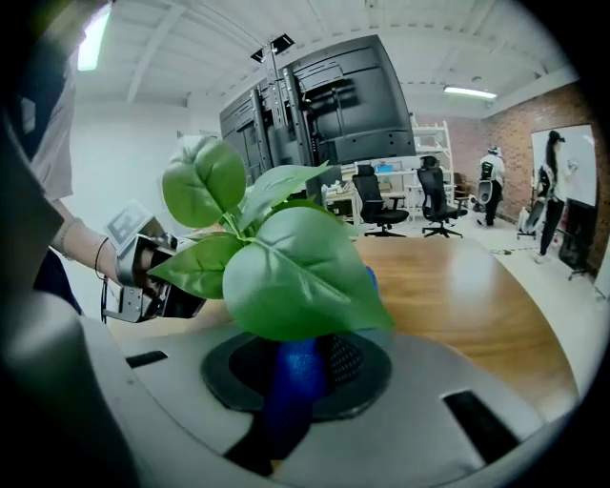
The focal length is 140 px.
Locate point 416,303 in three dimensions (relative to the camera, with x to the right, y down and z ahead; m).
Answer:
(0.151, 0.079, 0.153)

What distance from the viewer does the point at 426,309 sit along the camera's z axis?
140 millimetres

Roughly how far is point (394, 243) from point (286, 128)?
0.711m

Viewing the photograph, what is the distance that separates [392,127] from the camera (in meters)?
0.429

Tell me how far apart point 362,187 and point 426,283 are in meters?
1.873

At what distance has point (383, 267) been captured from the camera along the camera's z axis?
0.810 feet

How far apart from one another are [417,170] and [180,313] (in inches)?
95.59

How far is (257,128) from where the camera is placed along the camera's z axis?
57.9cm

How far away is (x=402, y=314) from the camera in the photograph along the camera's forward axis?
5.78 inches

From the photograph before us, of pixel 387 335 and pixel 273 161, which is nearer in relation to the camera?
pixel 387 335

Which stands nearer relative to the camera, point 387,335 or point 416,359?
point 416,359

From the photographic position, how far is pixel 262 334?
0.066 meters

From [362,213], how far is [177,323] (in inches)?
78.06

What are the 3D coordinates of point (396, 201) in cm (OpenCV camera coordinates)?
(131.4, -59.5, 176.1)

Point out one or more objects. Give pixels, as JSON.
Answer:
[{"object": "blue cloth", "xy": [294, 381]}]

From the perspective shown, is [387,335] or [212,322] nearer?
[387,335]

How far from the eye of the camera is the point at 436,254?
238 mm

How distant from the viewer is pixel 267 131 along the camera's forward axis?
2.130ft
